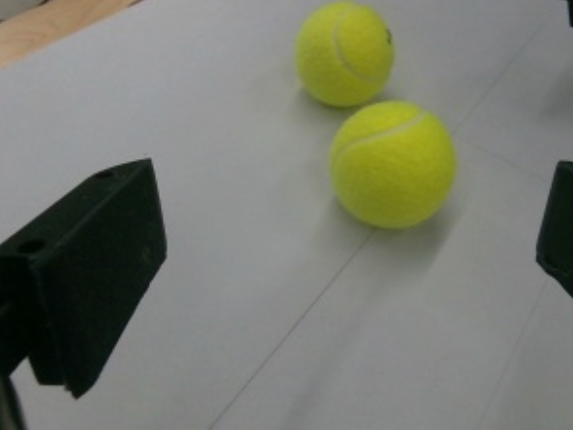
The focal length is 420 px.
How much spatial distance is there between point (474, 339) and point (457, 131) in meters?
0.15

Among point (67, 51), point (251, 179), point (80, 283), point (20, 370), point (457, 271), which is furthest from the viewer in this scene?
point (67, 51)

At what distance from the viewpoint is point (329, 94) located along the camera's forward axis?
275mm

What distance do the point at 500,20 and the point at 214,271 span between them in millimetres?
347

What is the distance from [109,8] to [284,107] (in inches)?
9.70

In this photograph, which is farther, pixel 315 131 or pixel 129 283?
pixel 315 131

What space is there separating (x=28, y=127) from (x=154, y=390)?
0.20 meters

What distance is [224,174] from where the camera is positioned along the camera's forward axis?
0.869 feet

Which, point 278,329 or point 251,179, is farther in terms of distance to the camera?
point 251,179

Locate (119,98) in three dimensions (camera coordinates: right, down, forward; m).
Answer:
(-0.118, -0.083, 0.310)

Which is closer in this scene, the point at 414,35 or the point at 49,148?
the point at 49,148

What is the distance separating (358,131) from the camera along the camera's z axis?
0.20 metres

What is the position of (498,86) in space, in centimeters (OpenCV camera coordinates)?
(16.5, -10.0, 31.4)

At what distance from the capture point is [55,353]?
0.07 meters

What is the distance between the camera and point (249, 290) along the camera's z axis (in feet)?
0.71

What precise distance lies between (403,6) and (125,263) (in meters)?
0.39

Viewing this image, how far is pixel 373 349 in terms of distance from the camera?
197 mm

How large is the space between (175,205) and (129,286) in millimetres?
172

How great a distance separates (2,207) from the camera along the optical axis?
9.97 inches

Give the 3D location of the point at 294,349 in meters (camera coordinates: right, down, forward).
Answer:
(0.004, 0.063, 0.199)

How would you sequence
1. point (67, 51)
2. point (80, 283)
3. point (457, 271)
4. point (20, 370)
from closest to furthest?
1. point (80, 283)
2. point (20, 370)
3. point (457, 271)
4. point (67, 51)

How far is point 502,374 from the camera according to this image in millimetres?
188

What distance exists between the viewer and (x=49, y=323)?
0.07 m
